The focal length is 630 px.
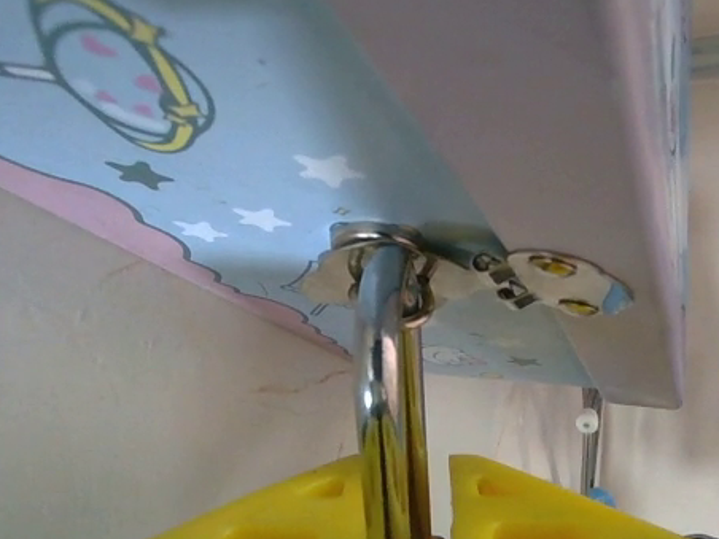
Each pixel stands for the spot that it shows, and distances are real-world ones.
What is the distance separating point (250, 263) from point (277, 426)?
0.176 ft

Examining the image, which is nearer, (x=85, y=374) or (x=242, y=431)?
(x=85, y=374)

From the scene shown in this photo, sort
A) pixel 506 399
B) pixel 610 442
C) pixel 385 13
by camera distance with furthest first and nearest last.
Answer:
pixel 610 442, pixel 506 399, pixel 385 13

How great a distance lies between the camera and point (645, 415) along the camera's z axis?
23.48 inches

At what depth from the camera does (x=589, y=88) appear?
3.7cm

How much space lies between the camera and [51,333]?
0.282ft

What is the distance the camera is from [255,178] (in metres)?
0.061

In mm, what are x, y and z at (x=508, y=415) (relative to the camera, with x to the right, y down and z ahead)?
(67, 65, 278)

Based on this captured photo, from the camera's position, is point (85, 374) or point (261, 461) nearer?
point (85, 374)

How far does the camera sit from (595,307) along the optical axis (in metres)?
0.069

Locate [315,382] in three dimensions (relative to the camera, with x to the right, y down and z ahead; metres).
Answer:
(-0.010, 0.025, 0.142)

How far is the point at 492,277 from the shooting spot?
0.229 ft

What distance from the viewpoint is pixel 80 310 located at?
0.294 ft

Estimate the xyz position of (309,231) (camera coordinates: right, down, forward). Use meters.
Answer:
(-0.005, -0.004, 0.070)

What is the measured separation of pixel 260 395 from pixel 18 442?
4.9 centimetres

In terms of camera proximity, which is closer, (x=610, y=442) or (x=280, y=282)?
(x=280, y=282)

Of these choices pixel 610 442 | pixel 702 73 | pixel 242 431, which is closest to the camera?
pixel 242 431

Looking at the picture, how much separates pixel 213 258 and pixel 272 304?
2.4 centimetres

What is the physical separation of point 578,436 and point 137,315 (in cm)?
39.2

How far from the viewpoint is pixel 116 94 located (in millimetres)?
51

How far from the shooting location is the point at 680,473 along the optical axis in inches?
22.29

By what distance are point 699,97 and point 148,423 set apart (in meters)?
0.759
